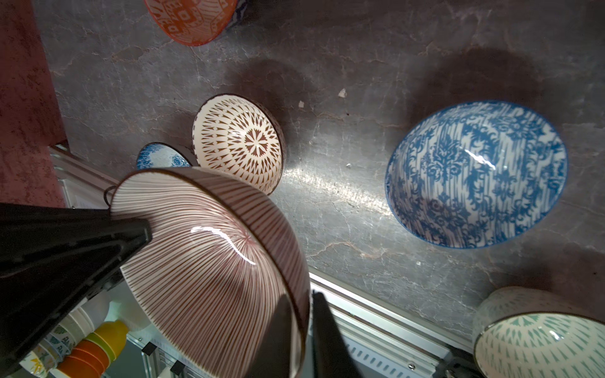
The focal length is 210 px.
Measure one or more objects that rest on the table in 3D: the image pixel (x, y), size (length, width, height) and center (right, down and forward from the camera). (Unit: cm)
blue floral bowl: [477, 174], [11.5, 11.1, 5.4], [14.2, -1.4, 19.8] cm

